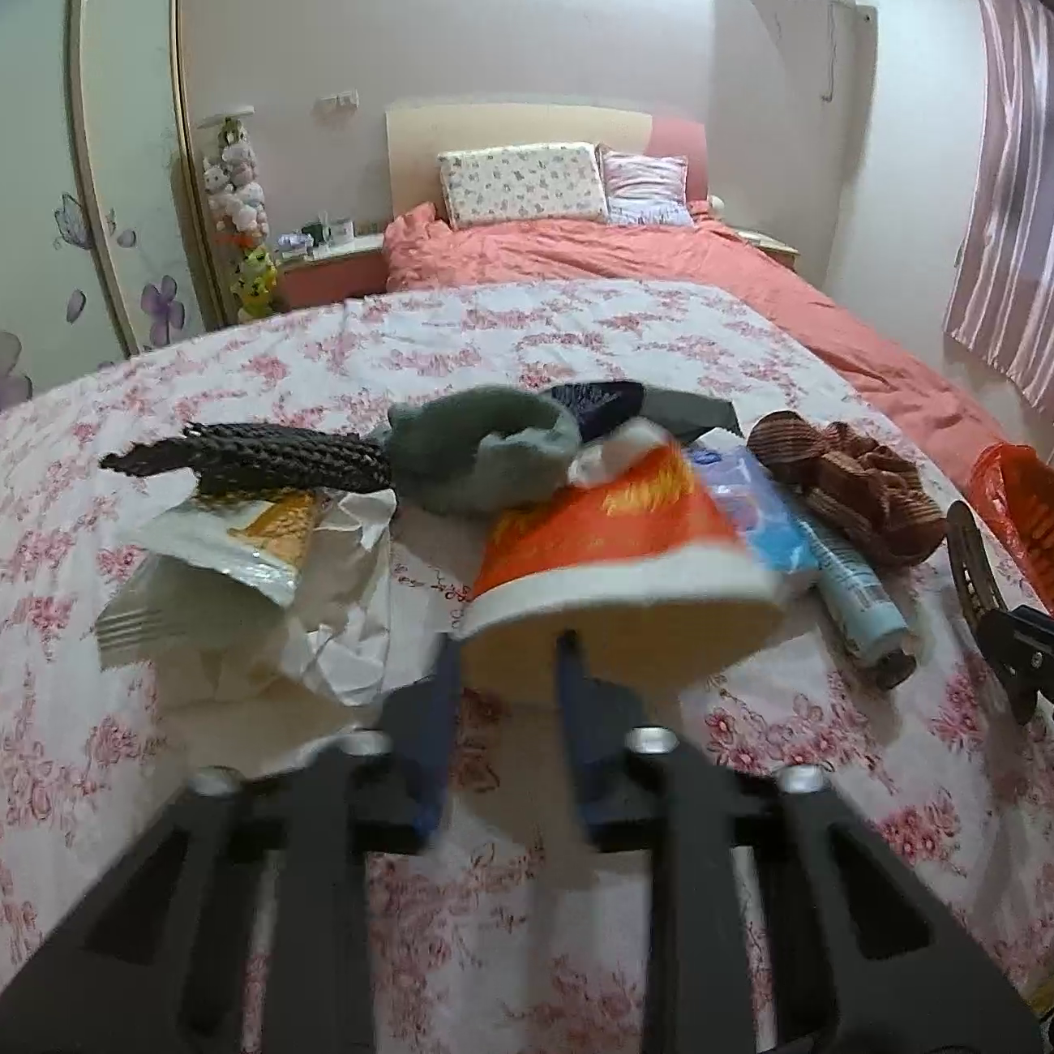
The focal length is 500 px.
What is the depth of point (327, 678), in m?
0.116
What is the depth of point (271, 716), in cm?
13.4
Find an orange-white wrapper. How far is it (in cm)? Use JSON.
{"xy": [631, 558], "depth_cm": 11.4}
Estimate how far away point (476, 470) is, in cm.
16.9
